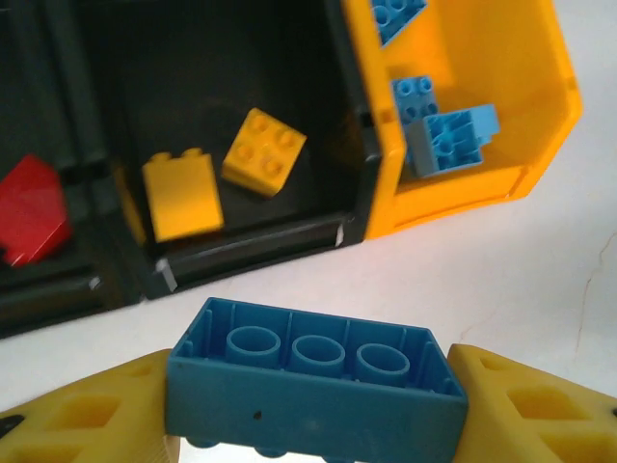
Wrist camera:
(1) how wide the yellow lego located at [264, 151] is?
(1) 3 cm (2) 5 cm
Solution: (1)
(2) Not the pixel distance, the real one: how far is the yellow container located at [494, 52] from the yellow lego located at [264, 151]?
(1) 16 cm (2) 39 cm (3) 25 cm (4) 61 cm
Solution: (1)
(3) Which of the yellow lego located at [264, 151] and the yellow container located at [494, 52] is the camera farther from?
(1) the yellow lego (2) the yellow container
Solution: (2)
